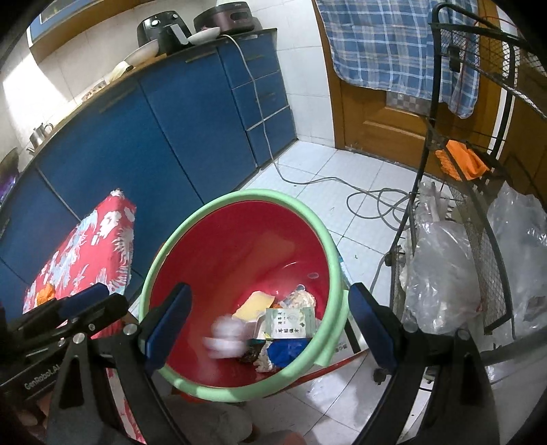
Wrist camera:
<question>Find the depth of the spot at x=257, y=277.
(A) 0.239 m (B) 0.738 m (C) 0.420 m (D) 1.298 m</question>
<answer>(C)</answer>
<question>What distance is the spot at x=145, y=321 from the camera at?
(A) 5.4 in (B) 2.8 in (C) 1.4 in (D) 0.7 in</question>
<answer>(B)</answer>
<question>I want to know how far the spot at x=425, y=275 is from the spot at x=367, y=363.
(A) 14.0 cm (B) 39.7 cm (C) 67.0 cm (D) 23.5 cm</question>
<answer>(B)</answer>
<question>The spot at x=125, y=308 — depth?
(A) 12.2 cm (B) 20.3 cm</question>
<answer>(A)</answer>
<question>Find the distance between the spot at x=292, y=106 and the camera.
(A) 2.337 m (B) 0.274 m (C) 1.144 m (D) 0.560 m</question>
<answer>(C)</answer>
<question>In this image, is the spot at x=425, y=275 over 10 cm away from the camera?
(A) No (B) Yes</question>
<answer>(B)</answer>
